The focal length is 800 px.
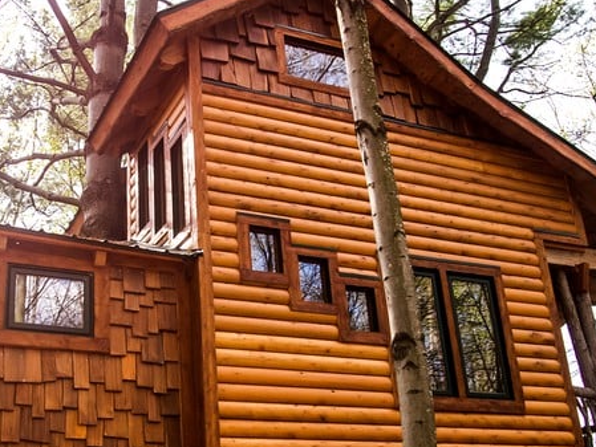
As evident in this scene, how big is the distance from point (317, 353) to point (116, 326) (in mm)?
2068

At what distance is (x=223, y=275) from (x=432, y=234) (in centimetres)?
304

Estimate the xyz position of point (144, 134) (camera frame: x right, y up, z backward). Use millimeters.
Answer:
(-2089, 1208, -10672)

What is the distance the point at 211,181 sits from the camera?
830 cm

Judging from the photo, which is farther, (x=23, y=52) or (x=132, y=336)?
(x=23, y=52)

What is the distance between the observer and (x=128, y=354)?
751 centimetres

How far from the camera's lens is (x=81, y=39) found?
18.5 metres

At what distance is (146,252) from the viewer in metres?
7.84

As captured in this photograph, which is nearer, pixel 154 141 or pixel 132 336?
pixel 132 336

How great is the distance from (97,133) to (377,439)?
5592 millimetres

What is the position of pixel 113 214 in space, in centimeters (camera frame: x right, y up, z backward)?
(-282, 14, -1198)

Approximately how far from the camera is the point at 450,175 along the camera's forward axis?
10.4 metres

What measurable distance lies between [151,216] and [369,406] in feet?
12.4

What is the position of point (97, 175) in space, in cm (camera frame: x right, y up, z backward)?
(-311, 74, -1215)

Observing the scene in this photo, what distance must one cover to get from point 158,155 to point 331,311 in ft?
10.6

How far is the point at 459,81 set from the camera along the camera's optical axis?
413 inches

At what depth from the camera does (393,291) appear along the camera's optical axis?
5133 millimetres

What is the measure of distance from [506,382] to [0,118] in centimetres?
1097

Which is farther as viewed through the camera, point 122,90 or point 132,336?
point 122,90

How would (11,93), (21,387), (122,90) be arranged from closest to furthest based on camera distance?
(21,387) → (122,90) → (11,93)

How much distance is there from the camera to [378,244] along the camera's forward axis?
529cm

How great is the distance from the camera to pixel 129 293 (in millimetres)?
7778

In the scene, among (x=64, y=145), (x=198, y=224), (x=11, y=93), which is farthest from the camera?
(x=64, y=145)
